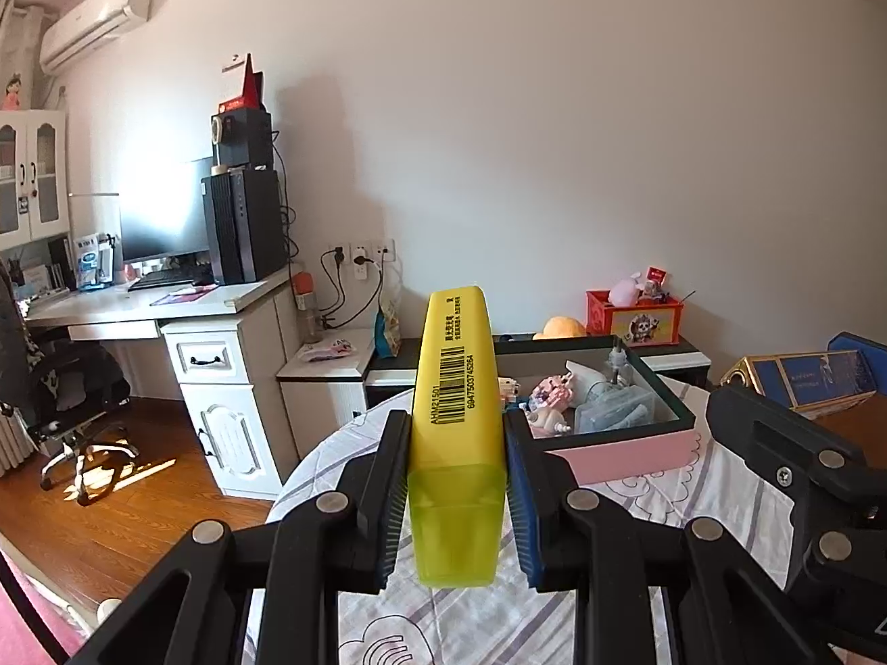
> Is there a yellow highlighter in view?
Yes
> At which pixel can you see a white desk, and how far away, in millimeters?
(219, 330), 1061 mm
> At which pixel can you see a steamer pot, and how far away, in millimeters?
Not in this picture
